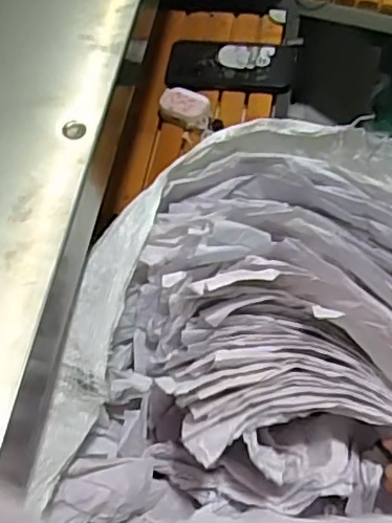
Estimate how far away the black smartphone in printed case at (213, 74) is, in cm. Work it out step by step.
Opposite edges: (167, 64), (295, 71)
Actual span ≈ 17.2 cm
Span in pixels = sqrt((295 - 167)^2 + (71 - 64)^2) = 128 px
Focal length ≈ 640 px
Depth = focal length * actual span / span in pixels = 640 * 17.2 / 128 = 86.0 cm
